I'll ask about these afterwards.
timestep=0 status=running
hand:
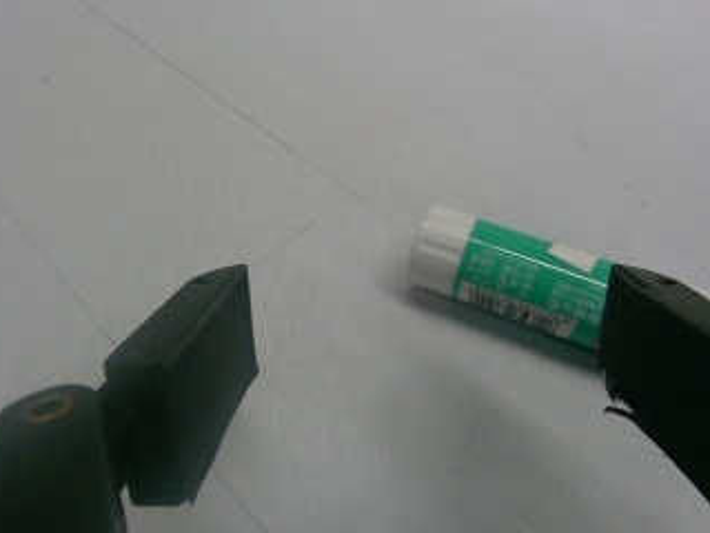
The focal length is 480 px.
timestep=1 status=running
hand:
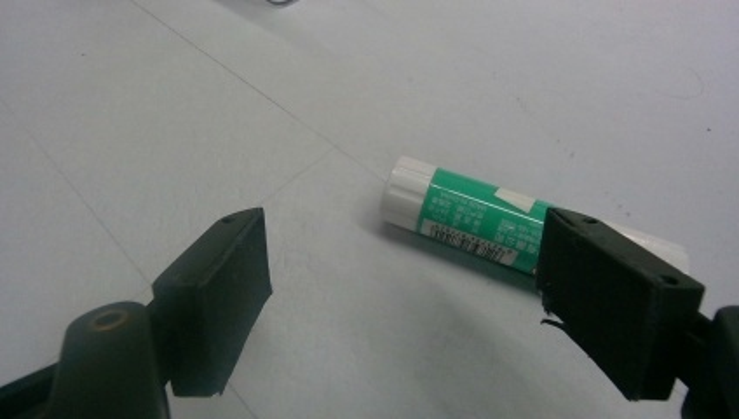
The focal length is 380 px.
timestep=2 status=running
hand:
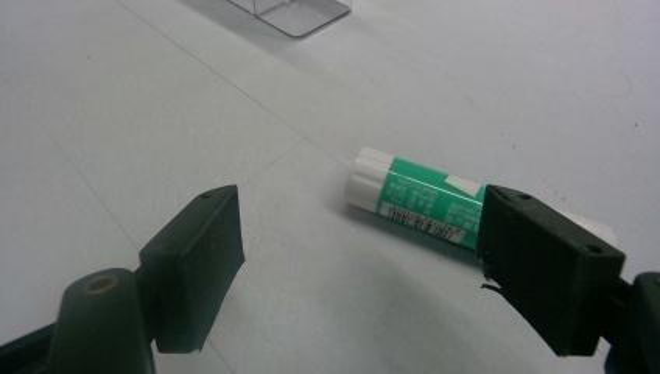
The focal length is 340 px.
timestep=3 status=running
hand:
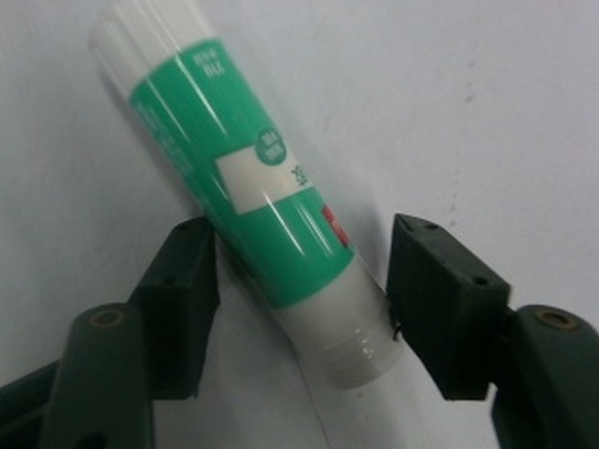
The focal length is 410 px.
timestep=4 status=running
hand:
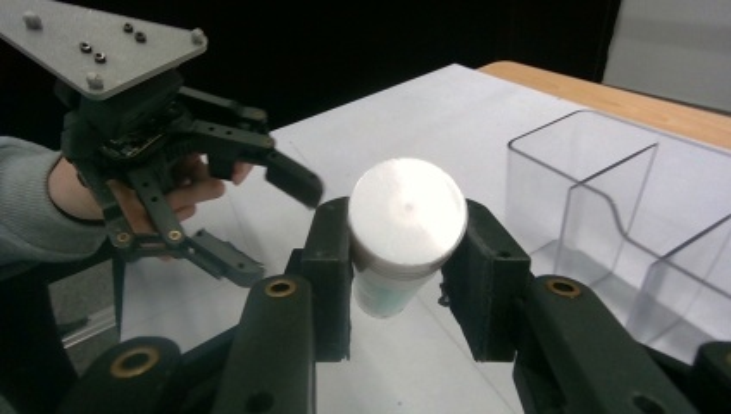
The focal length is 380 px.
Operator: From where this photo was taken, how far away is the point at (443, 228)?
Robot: about 8.4cm
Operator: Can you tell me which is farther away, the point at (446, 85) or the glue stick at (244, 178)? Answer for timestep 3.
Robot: the point at (446, 85)
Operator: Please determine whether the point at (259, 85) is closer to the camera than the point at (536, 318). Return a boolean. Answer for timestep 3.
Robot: false
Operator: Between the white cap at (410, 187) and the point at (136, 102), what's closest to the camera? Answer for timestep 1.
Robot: the white cap at (410, 187)
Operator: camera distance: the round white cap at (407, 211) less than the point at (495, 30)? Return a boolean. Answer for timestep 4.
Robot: true
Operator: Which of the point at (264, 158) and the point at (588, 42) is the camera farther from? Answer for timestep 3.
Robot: the point at (588, 42)
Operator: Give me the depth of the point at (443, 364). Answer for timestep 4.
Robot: about 21.6cm
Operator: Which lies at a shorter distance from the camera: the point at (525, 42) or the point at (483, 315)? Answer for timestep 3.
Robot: the point at (483, 315)
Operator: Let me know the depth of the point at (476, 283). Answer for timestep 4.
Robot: about 8.0cm
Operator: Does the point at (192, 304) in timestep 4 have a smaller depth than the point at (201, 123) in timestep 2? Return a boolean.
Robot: false
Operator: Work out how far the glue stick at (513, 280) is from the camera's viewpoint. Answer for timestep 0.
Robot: about 13.2cm
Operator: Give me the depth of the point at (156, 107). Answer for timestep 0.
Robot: about 21.3cm
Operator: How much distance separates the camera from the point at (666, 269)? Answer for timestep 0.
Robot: about 15.7cm
